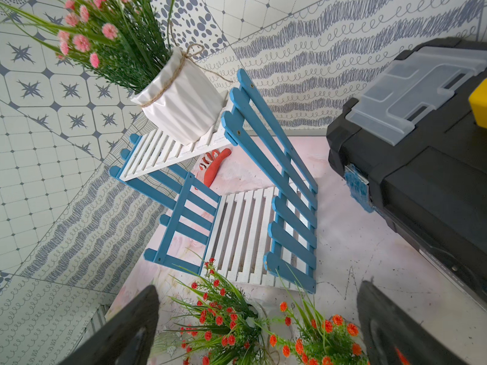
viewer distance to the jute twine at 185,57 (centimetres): 25
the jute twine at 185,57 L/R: left
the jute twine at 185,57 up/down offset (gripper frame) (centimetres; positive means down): -10
